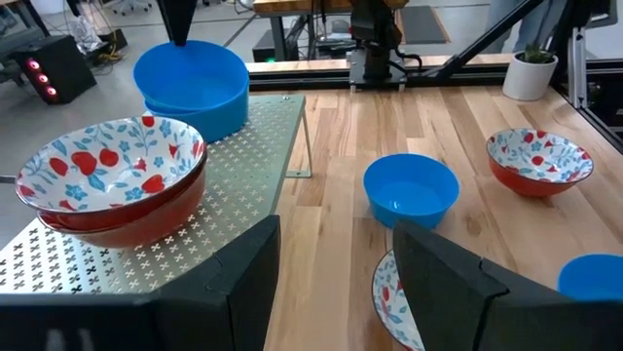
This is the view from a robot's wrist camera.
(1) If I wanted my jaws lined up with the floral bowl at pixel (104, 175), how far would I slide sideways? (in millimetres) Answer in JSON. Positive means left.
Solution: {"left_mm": 186}
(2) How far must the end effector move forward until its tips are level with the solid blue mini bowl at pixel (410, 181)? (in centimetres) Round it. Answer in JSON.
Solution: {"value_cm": 34}
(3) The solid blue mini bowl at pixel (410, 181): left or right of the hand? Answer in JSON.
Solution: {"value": "right"}
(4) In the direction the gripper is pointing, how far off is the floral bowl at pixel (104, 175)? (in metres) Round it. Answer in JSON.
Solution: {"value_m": 0.15}
